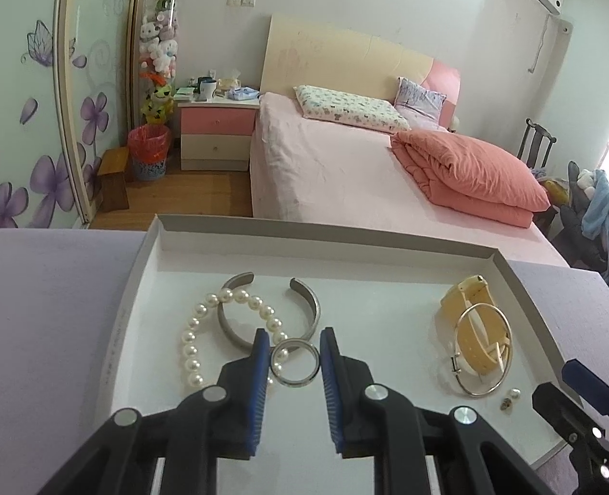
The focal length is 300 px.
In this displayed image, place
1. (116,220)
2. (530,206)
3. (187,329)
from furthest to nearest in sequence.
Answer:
(116,220) → (530,206) → (187,329)

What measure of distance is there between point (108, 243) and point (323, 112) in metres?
1.496

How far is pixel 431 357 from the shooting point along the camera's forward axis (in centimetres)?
19.1

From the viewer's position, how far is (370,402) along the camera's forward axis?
0.069m

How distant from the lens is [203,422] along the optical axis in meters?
0.060

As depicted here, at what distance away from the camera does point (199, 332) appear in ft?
0.556

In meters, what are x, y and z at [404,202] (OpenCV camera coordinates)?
(0.363, -0.166, 1.028)

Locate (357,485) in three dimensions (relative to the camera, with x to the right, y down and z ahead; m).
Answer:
(0.030, 0.126, 0.118)

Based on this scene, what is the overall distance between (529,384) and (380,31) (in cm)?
219.4

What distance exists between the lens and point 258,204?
127.3cm

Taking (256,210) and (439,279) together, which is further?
(256,210)

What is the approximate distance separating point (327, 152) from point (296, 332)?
1116 millimetres

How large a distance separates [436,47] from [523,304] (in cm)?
232.3

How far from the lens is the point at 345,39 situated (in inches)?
62.23

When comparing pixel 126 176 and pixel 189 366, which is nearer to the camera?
pixel 189 366

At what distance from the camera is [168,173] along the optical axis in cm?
166.6

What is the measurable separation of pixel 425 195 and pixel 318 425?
1141 mm

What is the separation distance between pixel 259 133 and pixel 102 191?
0.880 m

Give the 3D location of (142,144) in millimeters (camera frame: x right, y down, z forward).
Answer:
(-896, -591, 1406)

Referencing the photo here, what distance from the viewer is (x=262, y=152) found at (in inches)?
50.71

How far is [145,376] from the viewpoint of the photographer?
139mm

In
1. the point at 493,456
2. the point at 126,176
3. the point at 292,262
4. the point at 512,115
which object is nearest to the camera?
the point at 493,456

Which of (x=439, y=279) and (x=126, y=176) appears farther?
(x=126, y=176)
